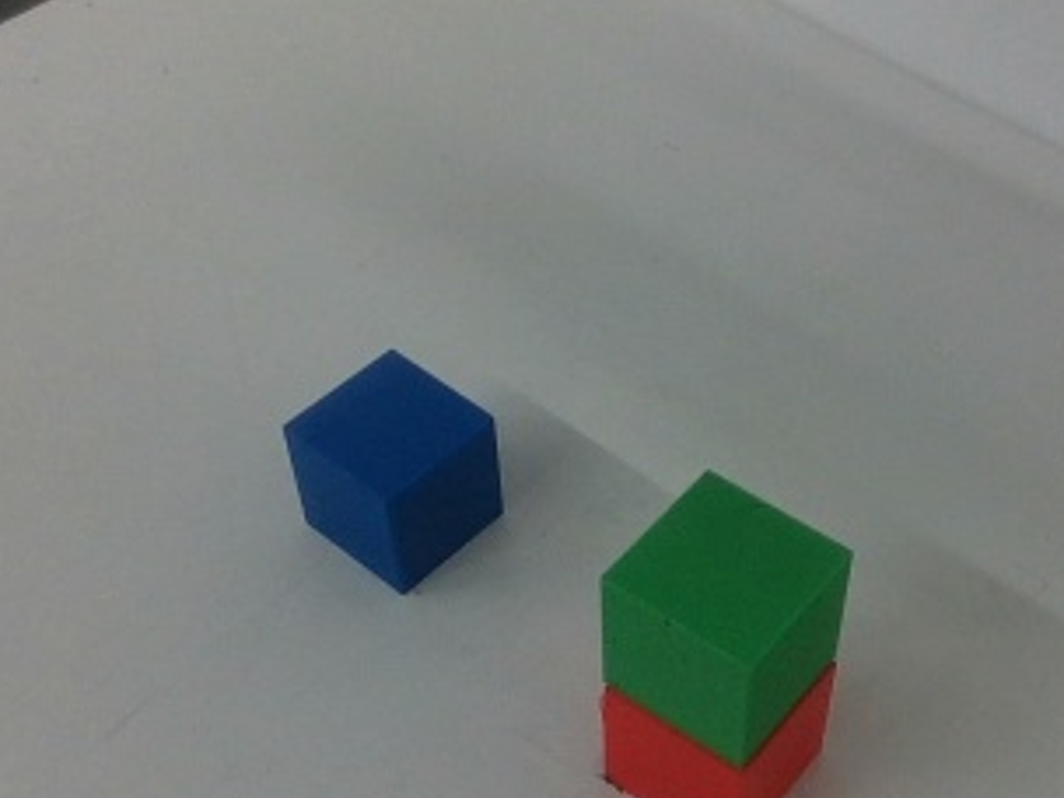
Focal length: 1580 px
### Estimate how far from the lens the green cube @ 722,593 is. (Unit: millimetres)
413 millimetres.

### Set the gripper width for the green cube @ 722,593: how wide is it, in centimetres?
Best guess: 6.4 centimetres.

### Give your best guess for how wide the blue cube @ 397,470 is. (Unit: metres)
Somewhere near 0.070 metres.

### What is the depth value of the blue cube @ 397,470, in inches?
19.8 inches.

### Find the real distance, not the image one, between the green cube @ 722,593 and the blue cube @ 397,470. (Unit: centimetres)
About 13.9 centimetres apart.

